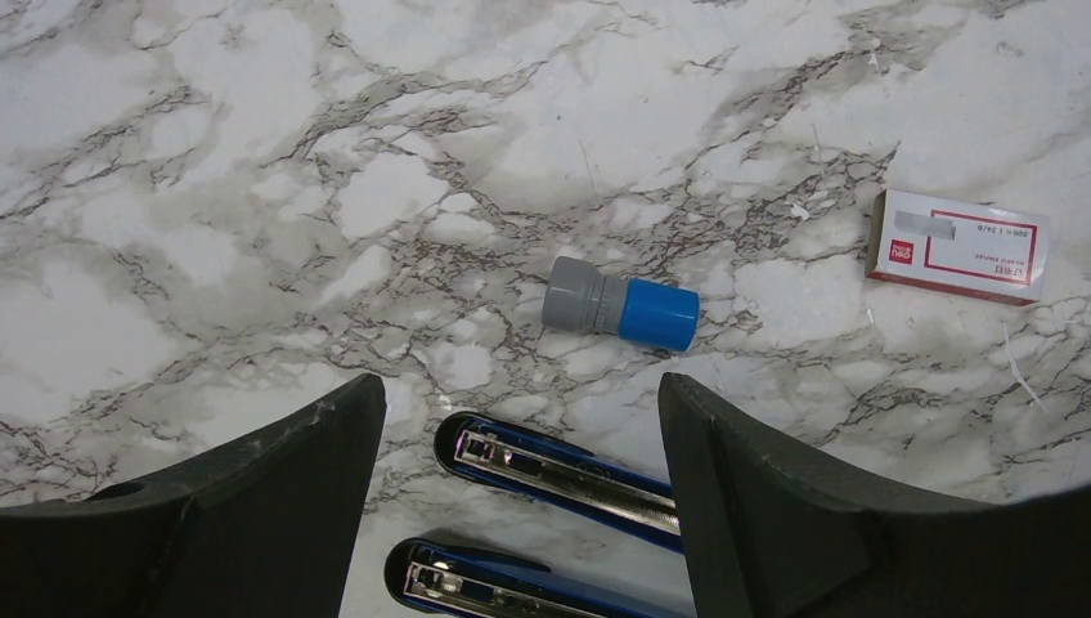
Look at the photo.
[request] For my lab report, what is the width of the small grey cylinder at (x=584, y=292)?
(A) 2.2 centimeters (B) 1.4 centimeters (C) 4.9 centimeters (D) 3.3 centimeters
[reply] (D)
[request] Edge to edge, how wide is the white box?
(A) 14.9 centimeters (B) 28.5 centimeters (C) 7.8 centimeters (D) 4.1 centimeters
[reply] (D)
[request] In this picture, how far from the camera is the small grey cylinder at (x=584, y=292)?
(A) 12.5 centimeters (B) 23.6 centimeters
[reply] (B)
